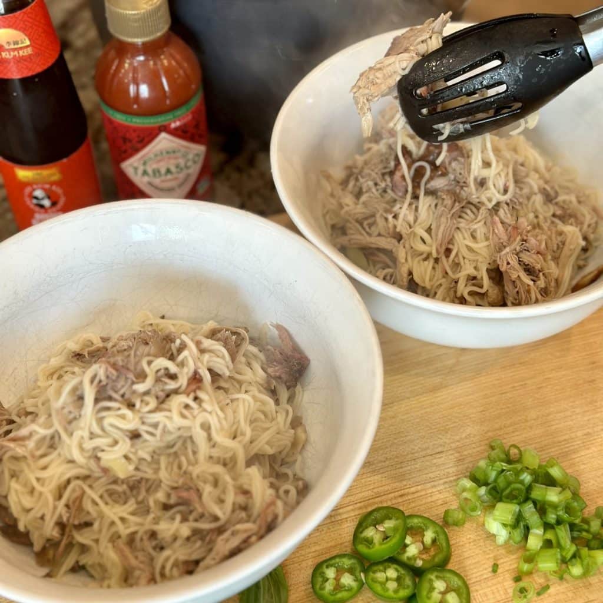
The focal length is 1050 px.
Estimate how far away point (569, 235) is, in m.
0.564
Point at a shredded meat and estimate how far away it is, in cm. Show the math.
Pixel: (394, 67)
Edges: (357, 110), (448, 13)
Size in pixels = √((448 - 357)² + (110 - 13)²) = 133 px
True size ≈ 6.6 cm
Distance = focal length × true size / size in pixels = 1050 × 6.6 / 133 = 52.1 cm
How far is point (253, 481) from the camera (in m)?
0.470
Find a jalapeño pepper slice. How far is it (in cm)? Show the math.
Pixel: (424, 544)
Edges: (420, 515), (427, 569)
Size in pixels = √((427 - 420)² + (569 - 515)²) = 54 px
True size ≈ 2.6 cm
Distance = focal length × true size / size in pixels = 1050 × 2.6 / 54 = 50.6 cm
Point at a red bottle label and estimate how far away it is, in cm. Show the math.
Pixel: (161, 152)
Edges: (109, 143), (208, 162)
Size in pixels = √((208 - 109)² + (162 - 143)²) = 101 px
True size ≈ 6.0 cm
Distance = focal length × true size / size in pixels = 1050 × 6.0 / 101 = 62.4 cm
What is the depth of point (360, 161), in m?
0.591
